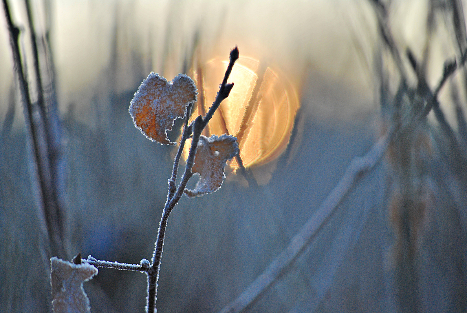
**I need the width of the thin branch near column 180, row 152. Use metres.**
0.002 m.

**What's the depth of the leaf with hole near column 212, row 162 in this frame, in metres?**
0.133 m.

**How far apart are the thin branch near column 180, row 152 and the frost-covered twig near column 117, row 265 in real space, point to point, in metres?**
0.047 m.

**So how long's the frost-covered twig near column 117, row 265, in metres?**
0.027 m.

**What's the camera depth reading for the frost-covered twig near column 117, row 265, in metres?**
0.122 m.

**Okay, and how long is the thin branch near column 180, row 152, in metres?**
0.037 m.

